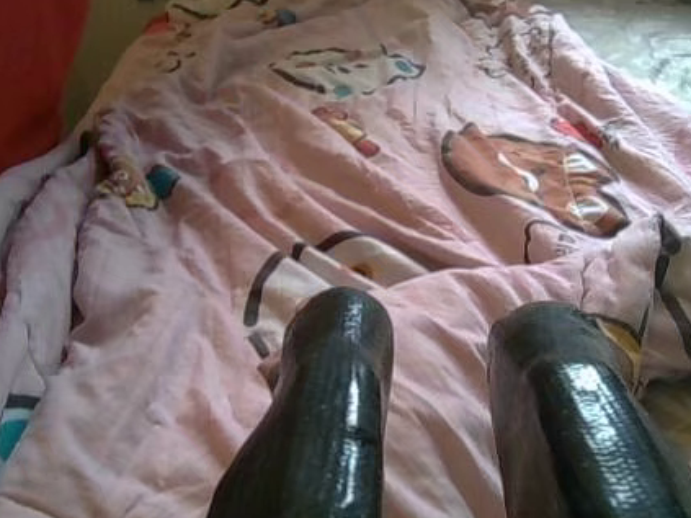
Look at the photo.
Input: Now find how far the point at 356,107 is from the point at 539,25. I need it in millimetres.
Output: About 369 millimeters.
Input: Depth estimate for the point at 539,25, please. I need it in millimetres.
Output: Approximately 979 millimeters.
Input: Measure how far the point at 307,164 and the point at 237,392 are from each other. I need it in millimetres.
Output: ~296 millimeters
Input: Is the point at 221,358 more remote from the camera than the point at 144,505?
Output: Yep
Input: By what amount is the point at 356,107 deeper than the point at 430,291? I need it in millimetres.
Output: By about 419 millimeters.
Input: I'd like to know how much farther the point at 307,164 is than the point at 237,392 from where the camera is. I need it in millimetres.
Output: Around 236 millimeters deeper.
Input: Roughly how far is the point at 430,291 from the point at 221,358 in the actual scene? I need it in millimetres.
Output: Estimated: 156 millimeters.
